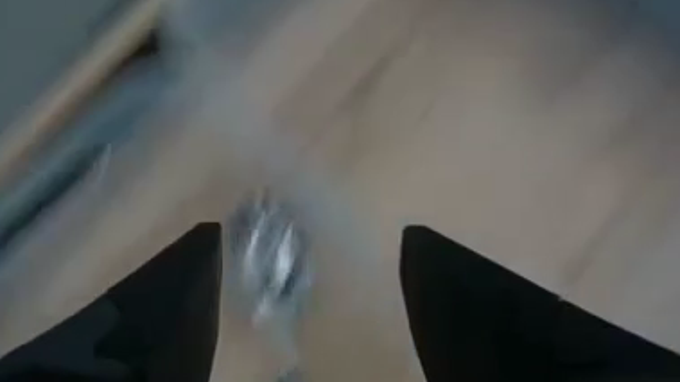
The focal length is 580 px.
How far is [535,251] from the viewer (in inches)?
9.48

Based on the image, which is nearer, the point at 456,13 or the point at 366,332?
the point at 366,332

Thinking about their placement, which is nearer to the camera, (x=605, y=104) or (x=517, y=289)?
(x=517, y=289)

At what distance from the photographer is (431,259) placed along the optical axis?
0.095 meters

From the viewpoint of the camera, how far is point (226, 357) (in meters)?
0.225

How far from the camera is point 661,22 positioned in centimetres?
26.1

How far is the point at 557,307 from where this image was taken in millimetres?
77

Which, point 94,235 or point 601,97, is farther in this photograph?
point 601,97

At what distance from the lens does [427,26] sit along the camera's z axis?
10.12 inches

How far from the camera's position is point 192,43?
244 millimetres

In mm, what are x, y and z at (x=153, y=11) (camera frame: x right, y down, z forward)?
(-84, -81, 250)

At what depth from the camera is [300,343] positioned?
22.8 cm

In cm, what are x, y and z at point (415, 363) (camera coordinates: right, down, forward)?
(2.8, 6.5, 23.0)

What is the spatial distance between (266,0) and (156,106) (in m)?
0.068

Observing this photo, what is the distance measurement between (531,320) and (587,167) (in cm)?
19.3

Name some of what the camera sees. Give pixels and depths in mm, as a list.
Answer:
- silvery spoon (270, 259): 233 mm

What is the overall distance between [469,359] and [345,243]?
15.3cm

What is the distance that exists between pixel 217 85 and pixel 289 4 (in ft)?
0.161
